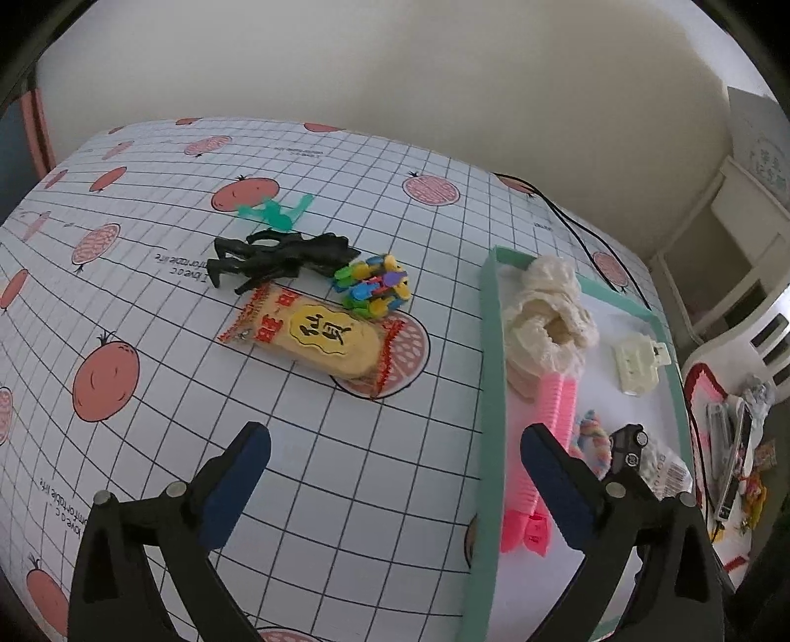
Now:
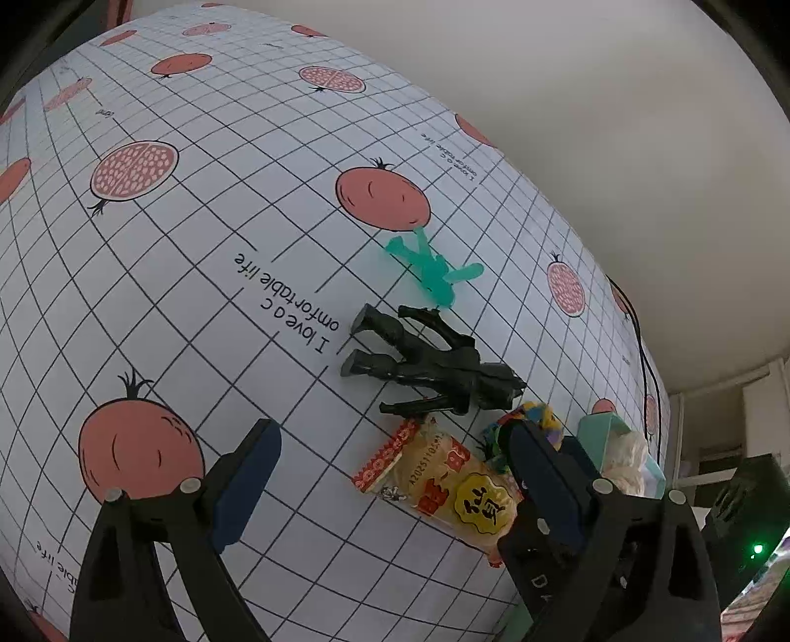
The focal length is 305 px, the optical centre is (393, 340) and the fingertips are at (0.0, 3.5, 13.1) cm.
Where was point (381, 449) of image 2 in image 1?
[239, 316]
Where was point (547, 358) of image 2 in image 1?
[411, 236]
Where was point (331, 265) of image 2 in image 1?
[209, 239]
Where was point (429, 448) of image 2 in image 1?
[263, 297]
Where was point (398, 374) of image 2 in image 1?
[242, 266]
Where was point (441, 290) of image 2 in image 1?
[282, 221]
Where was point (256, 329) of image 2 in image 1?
[167, 284]
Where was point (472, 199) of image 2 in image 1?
[318, 167]
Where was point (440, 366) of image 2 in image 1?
[269, 252]
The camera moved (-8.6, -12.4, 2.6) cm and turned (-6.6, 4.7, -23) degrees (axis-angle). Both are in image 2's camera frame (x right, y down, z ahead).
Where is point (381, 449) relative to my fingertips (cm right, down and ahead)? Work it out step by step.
In image 1: (239, 316)
Lens distortion: small
With the camera's turn undone = (239, 316) rotated by (6.6, -4.7, 23) degrees = (233, 211)
Shift in y = 211 − 449 = -238 px
Pixels from centre = 211 − 340 = -129 px
Depth = (focal length × move down − pixels from centre × move ahead) ÷ shift = (305 × (-12.4) − (-129) × 2.6) ÷ (-238) = (-3782 − (-335.4)) ÷ (-238) = -3446.6 ÷ (-238) = 14.5 cm
Right of the camera ≈ -0.6 cm
Down from the camera ≈ 5.4 cm
From the fingertips = (right, down, depth) − fingertips = (-0.6, 5.4, 14.5) − (0.0, 3.5, 13.1) = (-0.6, 1.9, 1.4) cm
Would the fingertips close on that exact spot? no
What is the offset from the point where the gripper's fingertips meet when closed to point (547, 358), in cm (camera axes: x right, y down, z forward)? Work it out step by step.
In image 1: (411, 236)
Lens distortion: small
With the camera's turn undone = (411, 236) rotated by (6.6, -4.7, 23) degrees = (435, 208)
Shift in y = 208 − 358 = -150 px
Pixels from centre = 208 − 340 = -132 px
Depth = (focal length × move down − pixels from centre × move ahead) ÷ shift = (305 × (-12.4) − (-132) × 2.6) ÷ (-150) = (-3782 − (-343.2)) ÷ (-150) = -3438.8 ÷ (-150) = 22.9 cm
Right of the camera ≈ 12.7 cm
Down from the camera ≈ 1.5 cm
From the fingertips = (right, down, depth) − fingertips = (12.7, 1.5, 22.9) − (0.0, 3.5, 13.1) = (12.7, -2.0, 9.8) cm
Would the fingertips close on that exact spot? no
